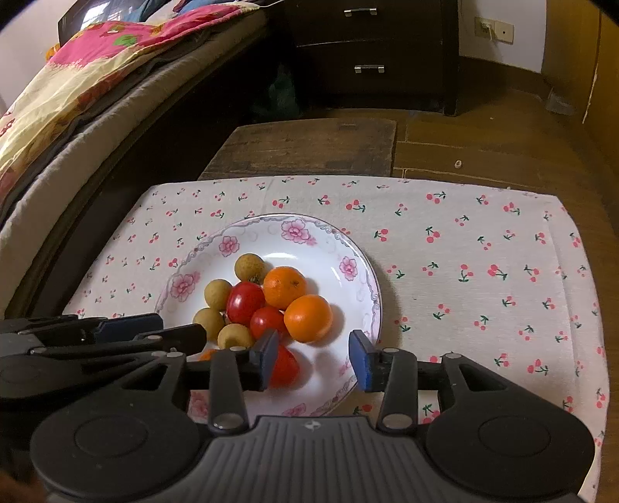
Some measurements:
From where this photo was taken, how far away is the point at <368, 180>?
Depth: 11.7 in.

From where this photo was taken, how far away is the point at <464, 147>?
Depth: 27.9 in.

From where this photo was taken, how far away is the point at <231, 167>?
Depth: 15.7 in.

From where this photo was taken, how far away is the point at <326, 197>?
Depth: 11.6 in.

